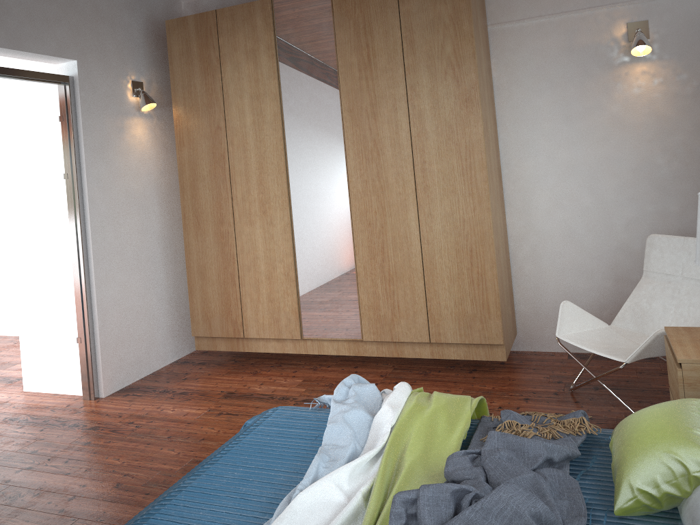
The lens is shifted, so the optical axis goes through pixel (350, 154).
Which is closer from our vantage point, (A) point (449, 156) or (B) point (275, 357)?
(A) point (449, 156)

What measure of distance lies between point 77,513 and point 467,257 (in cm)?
229

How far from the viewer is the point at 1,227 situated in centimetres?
583

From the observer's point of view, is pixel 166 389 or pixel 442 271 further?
pixel 166 389

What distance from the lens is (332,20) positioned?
385 centimetres

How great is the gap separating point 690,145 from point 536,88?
3.20ft

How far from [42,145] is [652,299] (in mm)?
3903

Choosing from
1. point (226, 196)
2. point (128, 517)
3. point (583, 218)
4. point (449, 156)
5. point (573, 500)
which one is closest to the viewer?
point (573, 500)

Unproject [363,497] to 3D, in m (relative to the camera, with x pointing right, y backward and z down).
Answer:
(0.04, -1.76, 1.01)

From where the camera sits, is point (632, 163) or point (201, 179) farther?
point (201, 179)

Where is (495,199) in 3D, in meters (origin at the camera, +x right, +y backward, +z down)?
(0.89, -3.66, 0.28)

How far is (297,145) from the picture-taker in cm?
396

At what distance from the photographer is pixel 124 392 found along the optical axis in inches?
153

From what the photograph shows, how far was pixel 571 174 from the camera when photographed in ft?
12.7

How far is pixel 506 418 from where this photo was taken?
210 centimetres

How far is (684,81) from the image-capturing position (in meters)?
3.63

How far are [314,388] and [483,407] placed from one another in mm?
1496

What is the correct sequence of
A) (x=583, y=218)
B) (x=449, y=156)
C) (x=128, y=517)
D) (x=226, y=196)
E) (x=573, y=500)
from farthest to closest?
(x=226, y=196) → (x=583, y=218) → (x=449, y=156) → (x=128, y=517) → (x=573, y=500)

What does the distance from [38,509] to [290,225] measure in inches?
78.6

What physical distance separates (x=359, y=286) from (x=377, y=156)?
2.73 ft

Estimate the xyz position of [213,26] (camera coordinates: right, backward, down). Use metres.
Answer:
(-0.96, -4.18, -0.90)

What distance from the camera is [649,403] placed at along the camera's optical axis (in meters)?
3.03

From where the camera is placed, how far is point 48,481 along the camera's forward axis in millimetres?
2781
